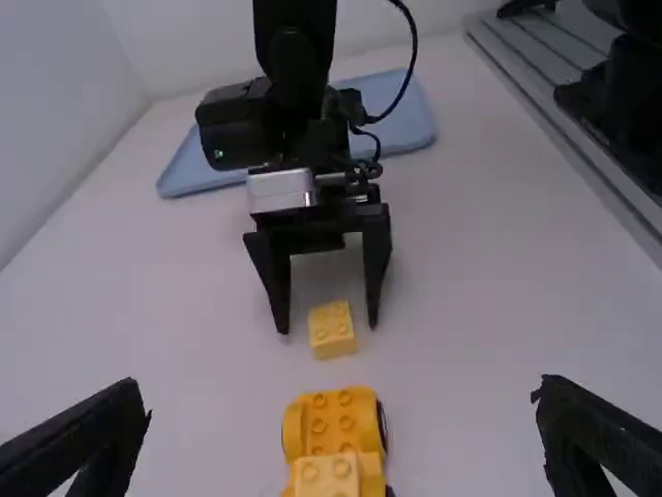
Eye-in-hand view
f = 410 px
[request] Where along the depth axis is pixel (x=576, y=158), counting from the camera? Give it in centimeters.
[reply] 40.2 cm
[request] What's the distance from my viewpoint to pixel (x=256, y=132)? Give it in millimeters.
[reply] 279 mm
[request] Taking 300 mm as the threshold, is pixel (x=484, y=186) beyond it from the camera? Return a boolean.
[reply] True
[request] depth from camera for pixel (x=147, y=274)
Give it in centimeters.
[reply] 42.3 cm
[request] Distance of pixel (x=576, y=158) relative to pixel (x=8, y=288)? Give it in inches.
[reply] 25.1 in
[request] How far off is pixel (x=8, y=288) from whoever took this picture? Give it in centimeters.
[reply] 46.3 cm
